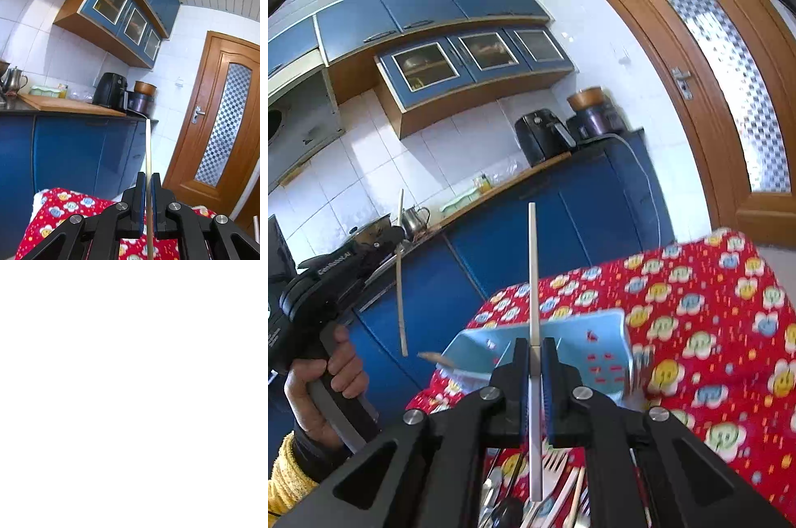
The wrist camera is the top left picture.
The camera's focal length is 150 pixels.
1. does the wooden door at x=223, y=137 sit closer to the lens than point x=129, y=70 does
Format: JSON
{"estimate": true}
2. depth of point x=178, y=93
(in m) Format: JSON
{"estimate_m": 1.443}
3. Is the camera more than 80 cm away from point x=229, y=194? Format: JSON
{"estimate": true}
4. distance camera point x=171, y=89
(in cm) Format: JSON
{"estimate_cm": 147.7}
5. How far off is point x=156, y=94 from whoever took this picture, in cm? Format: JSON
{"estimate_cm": 155.8}
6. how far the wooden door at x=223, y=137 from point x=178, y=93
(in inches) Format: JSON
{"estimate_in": 24.9}
